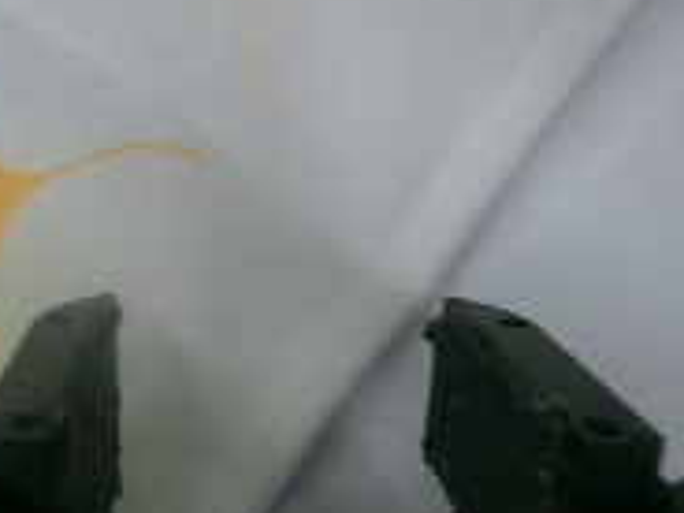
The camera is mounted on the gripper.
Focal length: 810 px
Which lies at a shorter distance from the camera: the spot at pixel x=499, y=451 or the spot at pixel x=351, y=299? the spot at pixel x=499, y=451
what's the real distance the spot at pixel x=499, y=451 to the spot at pixel x=79, y=187 94 mm
how far away is the spot at pixel x=607, y=232 from the spot at pixel x=511, y=94 32 mm
